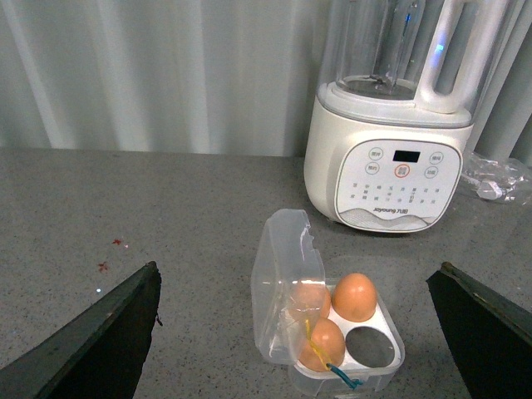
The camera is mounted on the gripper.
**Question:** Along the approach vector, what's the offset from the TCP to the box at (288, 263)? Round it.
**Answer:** 0.10 metres

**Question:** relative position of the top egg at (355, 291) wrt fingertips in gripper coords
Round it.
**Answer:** 0.08 metres right; 0.16 metres down; 0.15 metres forward

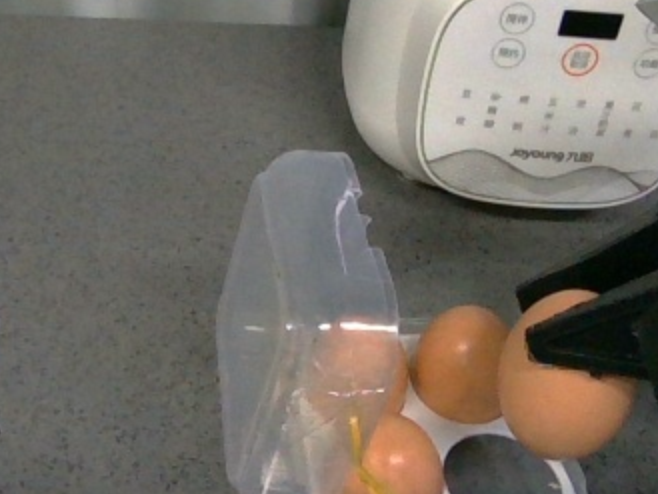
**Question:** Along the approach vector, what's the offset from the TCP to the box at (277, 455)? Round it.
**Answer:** 0.08 metres

